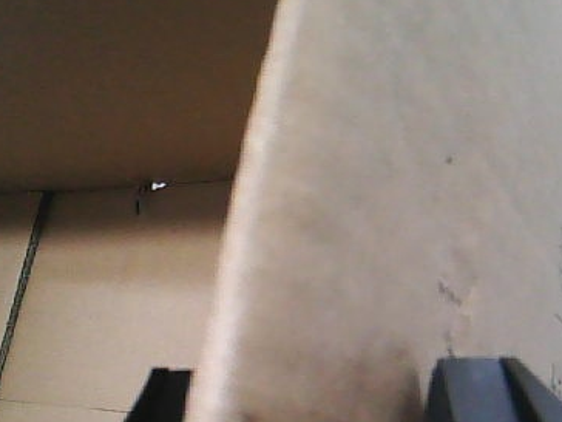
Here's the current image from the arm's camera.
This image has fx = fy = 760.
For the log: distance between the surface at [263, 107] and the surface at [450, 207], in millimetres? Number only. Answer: 49
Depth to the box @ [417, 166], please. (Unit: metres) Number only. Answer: 0.116
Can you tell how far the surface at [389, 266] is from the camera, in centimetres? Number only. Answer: 10.7
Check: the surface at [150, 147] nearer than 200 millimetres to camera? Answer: No.
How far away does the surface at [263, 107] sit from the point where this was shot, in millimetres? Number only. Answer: 88
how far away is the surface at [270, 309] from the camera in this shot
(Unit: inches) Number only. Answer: 3.3
